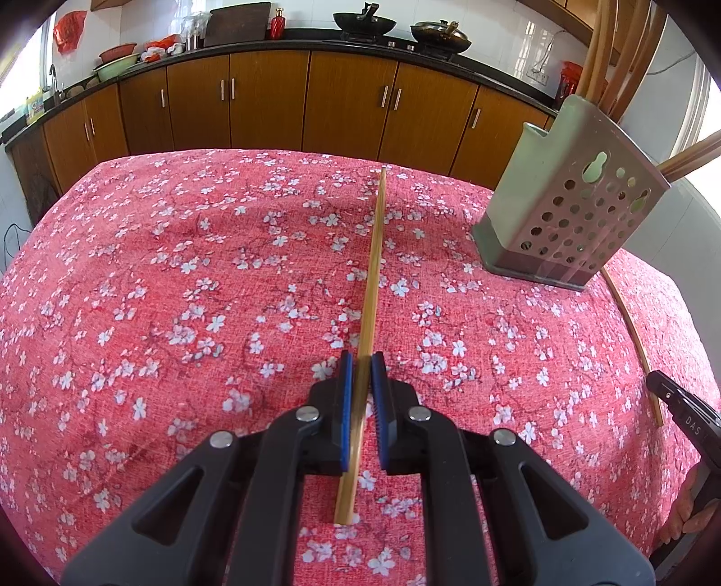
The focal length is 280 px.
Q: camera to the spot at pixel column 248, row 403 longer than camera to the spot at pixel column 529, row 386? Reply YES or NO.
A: NO
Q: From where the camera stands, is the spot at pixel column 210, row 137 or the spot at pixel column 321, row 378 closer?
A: the spot at pixel column 321, row 378
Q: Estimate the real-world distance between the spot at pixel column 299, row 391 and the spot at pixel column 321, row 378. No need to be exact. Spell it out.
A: twelve millimetres
